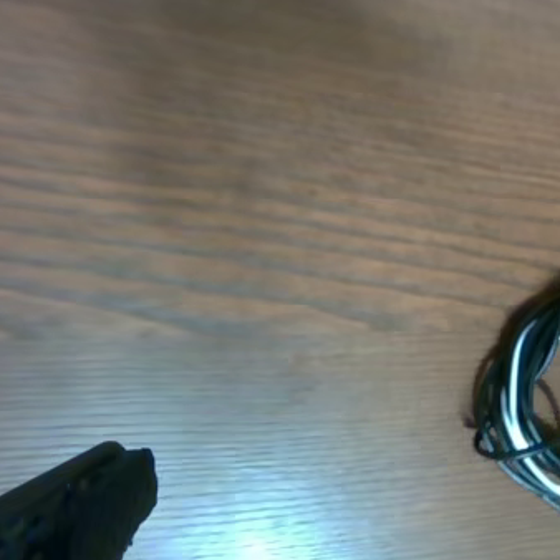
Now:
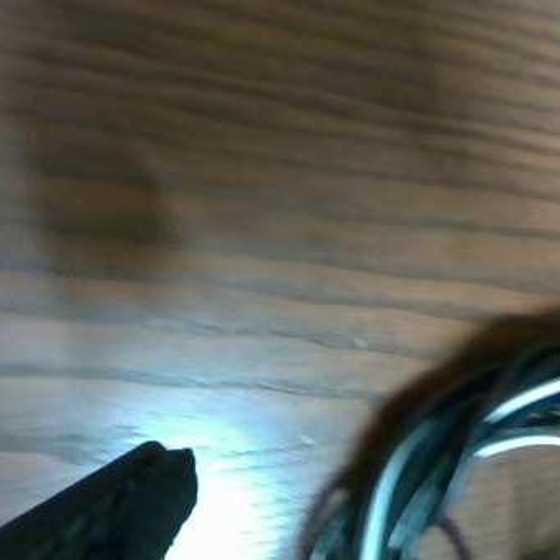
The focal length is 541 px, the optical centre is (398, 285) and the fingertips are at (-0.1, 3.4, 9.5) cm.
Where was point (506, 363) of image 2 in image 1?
out of view
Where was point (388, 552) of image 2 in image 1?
[522, 381]
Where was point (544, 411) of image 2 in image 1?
out of view
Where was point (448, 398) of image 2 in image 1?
[542, 309]
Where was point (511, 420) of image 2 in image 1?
out of view
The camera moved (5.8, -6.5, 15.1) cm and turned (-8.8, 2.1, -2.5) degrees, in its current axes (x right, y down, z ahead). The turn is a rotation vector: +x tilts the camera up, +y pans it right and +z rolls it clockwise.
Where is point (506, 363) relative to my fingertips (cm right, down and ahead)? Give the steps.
Same point in image 1: out of view, so can't triangulate
Estimated depth ≈ 16.7 cm
Right of the camera = (x - centre x) · depth / focal length = (506 - 398) · 16.7 / 541 = 3.3 cm
Down from the camera = (y - centre y) · depth / focal length = (363 - 285) · 16.7 / 541 = 2.4 cm
From the fingertips = (right, down, depth) - fingertips = (3.3, 2.4, 16.7) - (-0.1, 3.4, 9.5) = (3.4, -1.0, 7.2) cm
Between the fingers? no
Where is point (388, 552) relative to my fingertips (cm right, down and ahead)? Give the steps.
Same point in image 1: (522, 381)
Lens distortion: small
With the camera's turn undone = (522, 381) rotated by (8.8, -2.1, 2.5) degrees = (497, 301)
Shift in y = 301 - 552 = -251 px
Pixels from centre = 301 - 285 = 16 px
Depth = (focal length · move down - pixels from centre · move ahead) / shift = (541 · (-6.5) - 16 · 15.1) / (-251) = (-3516.5 - 241.6) / (-251) = -3758.1 / (-251) = 15.0 cm
Right of the camera = (x - centre x) · depth / focal length = (388 - 398) · 15.0 / 541 = -0.3 cm
Down from the camera = (y - centre y) · depth / focal length = (552 - 285) · 15.0 / 541 = 7.4 cm
From the fingertips = (right, down, depth) - fingertips = (-0.3, 7.4, 15.0) - (-0.1, 3.4, 9.5) = (-0.2, 4.0, 5.5) cm
Between the fingers? no
